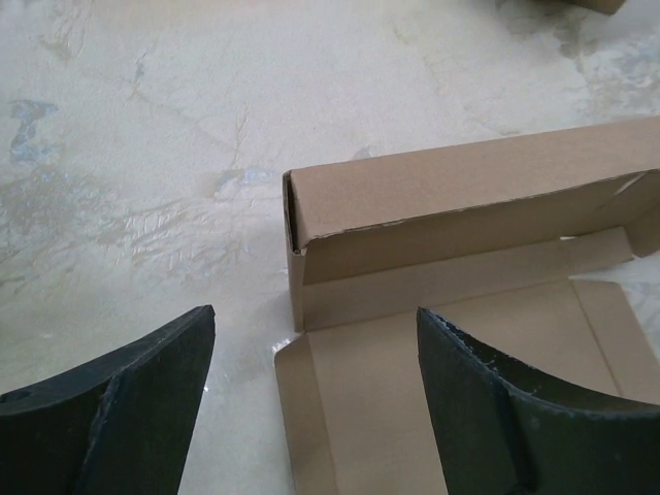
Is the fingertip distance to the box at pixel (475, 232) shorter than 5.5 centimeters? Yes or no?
No
